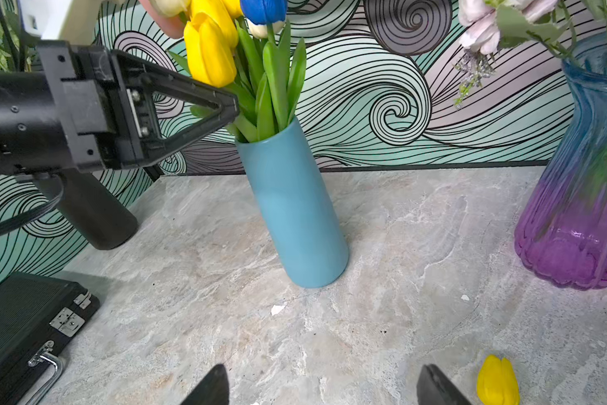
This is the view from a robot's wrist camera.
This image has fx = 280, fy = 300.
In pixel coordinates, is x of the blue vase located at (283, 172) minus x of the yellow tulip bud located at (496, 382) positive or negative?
negative
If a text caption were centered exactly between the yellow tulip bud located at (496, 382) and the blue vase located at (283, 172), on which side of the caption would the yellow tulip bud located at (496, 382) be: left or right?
right
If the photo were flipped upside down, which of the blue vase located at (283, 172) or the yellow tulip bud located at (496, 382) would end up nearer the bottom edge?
the blue vase
